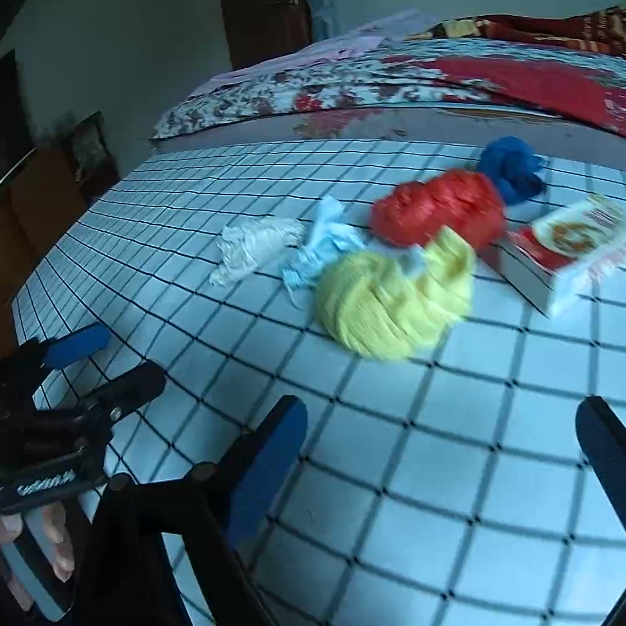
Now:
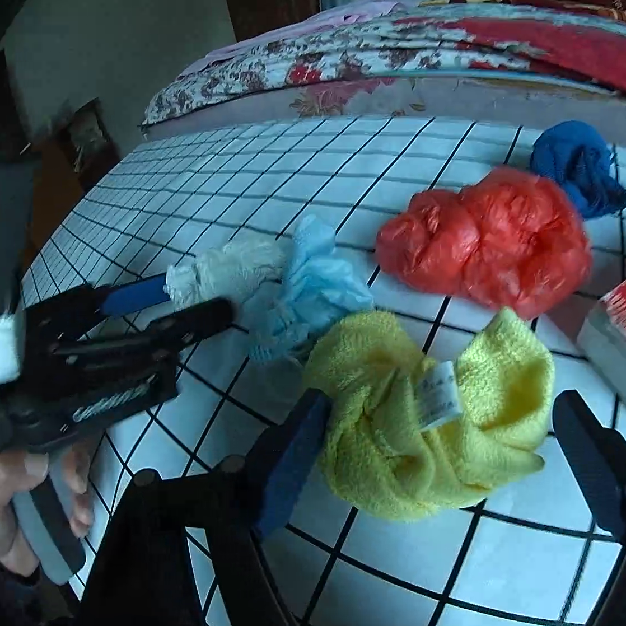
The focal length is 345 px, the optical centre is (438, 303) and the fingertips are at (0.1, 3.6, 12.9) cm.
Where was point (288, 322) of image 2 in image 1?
[311, 259]
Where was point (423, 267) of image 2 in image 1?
[400, 223]
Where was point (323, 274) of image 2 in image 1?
[336, 232]
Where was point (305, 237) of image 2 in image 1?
[324, 210]
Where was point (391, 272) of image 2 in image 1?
[379, 234]
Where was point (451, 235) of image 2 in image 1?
[417, 205]
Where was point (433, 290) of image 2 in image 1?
[405, 240]
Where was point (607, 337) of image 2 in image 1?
[513, 257]
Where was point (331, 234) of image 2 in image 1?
[341, 209]
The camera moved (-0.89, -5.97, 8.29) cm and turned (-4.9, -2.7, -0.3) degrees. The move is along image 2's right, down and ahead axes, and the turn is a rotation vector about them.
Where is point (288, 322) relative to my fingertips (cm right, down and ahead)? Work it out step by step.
Match in image 1: (311, 259)
Lens distortion: small
Without the rotation = (311, 259) rotated by (4.9, 2.7, 0.3) degrees = (328, 229)
Disparity in y = 229 - 322 = -93 px
Pixels from centre = 229 - 303 = -74 px
Depth = (focal length * move down - pixels from centre * move ahead) / disparity = (345 * (-5.97) - (-74) * 8.29) / (-93) = (-2059.65 - (-613.46)) / (-93) = -1446.19 / (-93) = 15.6 cm
Right of the camera: about -7.3 cm
Down from the camera: about 0.9 cm
Offset = (right, down, depth) - fingertips = (-7.3, 0.9, 15.6) - (0.1, 3.6, 12.9) = (-7.4, -2.7, 2.7) cm
Is that point where the fingertips would close? no
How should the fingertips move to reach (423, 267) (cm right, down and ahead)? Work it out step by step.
Match in image 1: (400, 223)
Lens distortion: small
Without the rotation = (400, 223) rotated by (4.9, 2.7, 0.3) degrees = (416, 191)
Disparity in y = 191 - 267 = -76 px
Pixels from centre = 191 - 303 = -112 px
Depth = (focal length * move down - pixels from centre * move ahead) / disparity = (345 * (-5.97) - (-112) * 8.29) / (-76) = (-2059.65 - (-928.48)) / (-76) = -1131.17 / (-76) = 14.9 cm
Right of the camera = (x - centre x) * depth / focal length = (423 - 438) * 14.9 / 345 = -0.6 cm
Down from the camera = (y - centre y) * depth / focal length = (267 - 303) * 14.9 / 345 = -1.6 cm
Offset = (right, down, depth) - fingertips = (-0.6, -1.6, 14.9) - (0.1, 3.6, 12.9) = (-0.7, -5.2, 2.0) cm
Is that point where the fingertips would close? no
